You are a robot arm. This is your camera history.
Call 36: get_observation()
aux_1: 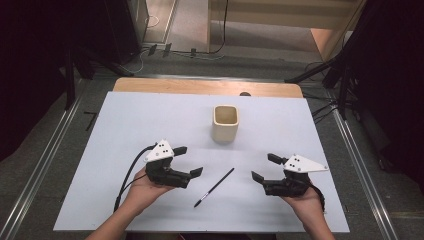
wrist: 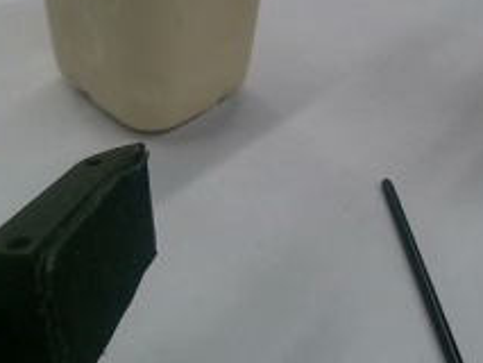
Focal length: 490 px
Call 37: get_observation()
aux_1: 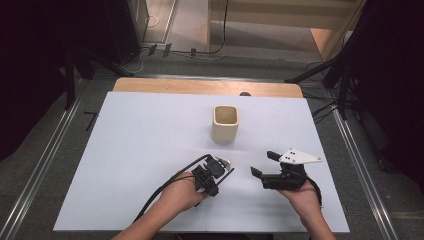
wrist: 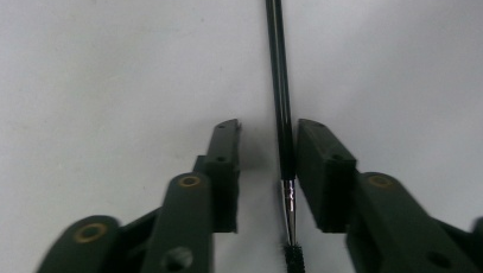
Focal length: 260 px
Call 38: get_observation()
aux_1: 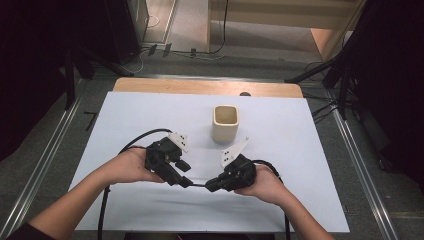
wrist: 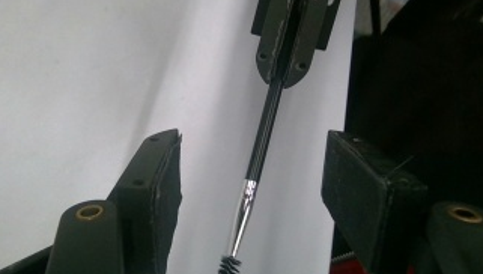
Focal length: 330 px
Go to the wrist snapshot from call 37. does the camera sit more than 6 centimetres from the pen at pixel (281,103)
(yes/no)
yes
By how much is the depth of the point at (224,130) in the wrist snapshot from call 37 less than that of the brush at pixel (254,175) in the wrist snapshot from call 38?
4.4 centimetres
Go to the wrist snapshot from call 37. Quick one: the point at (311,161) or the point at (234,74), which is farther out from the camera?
the point at (234,74)
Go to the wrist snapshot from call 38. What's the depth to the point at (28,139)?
18.0 centimetres
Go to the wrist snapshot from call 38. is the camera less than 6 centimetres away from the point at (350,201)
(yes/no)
no
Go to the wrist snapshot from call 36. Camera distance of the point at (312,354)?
18.3 centimetres
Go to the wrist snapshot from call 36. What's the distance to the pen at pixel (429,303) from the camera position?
20.0 centimetres
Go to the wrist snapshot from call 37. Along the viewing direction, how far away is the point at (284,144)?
10.6 centimetres
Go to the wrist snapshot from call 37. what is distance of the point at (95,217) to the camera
6.2 centimetres
